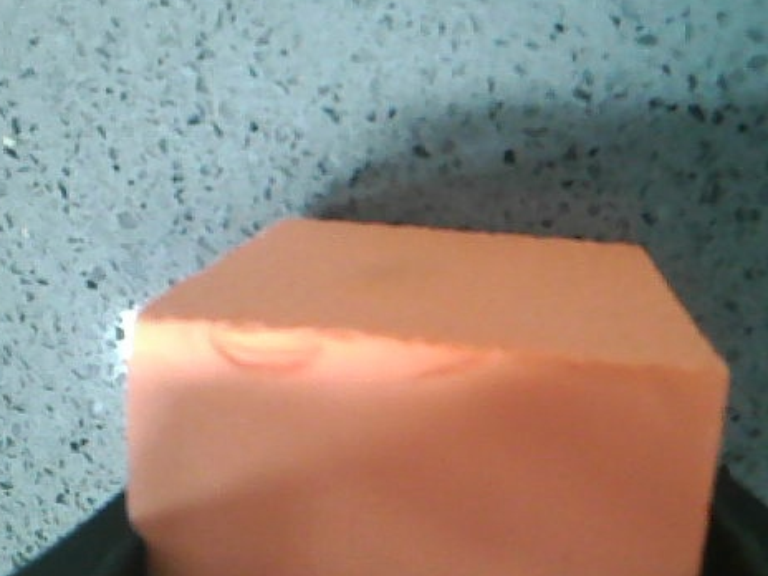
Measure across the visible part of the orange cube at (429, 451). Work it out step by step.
Physical size ≈ 5.8 cm
Edges: (128, 451), (717, 451)
Apparent size = 717 - 128 = 589 px
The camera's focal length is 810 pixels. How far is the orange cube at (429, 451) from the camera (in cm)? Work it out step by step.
Distance = focal length * physical size / apparent size = 810 * 5.8 / 589 = 8.0 cm
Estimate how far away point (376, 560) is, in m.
0.08
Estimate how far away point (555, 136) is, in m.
0.13
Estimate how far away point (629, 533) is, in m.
0.08
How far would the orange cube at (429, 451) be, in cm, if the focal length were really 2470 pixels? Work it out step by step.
Distance = focal length * physical size / apparent size = 2470 * 5.8 / 589 = 24.3 cm
